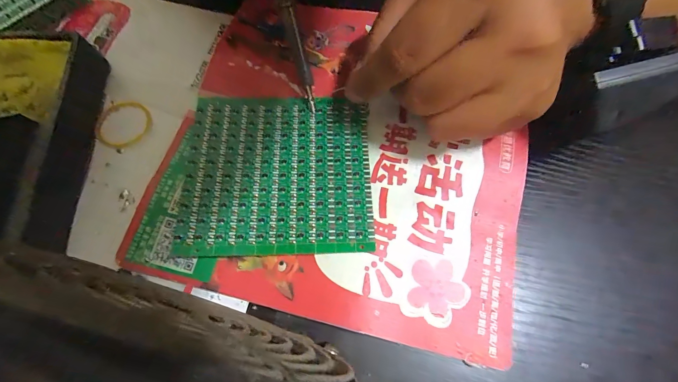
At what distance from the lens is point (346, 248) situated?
0.161 meters

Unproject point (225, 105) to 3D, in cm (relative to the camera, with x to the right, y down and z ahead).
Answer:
(-6.7, -5.1, 18.9)

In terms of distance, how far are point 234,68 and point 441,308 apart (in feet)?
0.598

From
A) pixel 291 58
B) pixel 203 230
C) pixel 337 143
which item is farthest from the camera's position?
pixel 291 58

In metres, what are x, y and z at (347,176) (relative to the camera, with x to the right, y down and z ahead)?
(0.005, -0.008, 0.177)

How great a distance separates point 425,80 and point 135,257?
16.3cm

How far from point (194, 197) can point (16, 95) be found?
113 millimetres

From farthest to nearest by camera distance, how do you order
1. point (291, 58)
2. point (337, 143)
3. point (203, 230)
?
point (291, 58) > point (337, 143) > point (203, 230)

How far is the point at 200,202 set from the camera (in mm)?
166

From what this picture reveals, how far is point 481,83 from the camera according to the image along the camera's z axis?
0.441ft

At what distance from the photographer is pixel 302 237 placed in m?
0.162

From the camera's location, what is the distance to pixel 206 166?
17.5 centimetres

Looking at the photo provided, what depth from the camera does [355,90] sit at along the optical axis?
168mm

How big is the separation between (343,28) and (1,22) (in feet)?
0.696

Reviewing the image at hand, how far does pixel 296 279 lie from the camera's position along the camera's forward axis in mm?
158

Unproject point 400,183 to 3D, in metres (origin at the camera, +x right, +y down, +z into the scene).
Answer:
(0.035, -0.004, 0.181)

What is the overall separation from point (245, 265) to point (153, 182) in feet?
0.228

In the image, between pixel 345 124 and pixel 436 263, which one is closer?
pixel 436 263

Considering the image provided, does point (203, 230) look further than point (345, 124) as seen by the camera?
No

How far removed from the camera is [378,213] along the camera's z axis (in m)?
0.172

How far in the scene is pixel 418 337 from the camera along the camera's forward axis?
5.97 inches

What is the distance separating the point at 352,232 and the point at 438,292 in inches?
2.07

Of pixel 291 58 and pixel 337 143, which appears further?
pixel 291 58
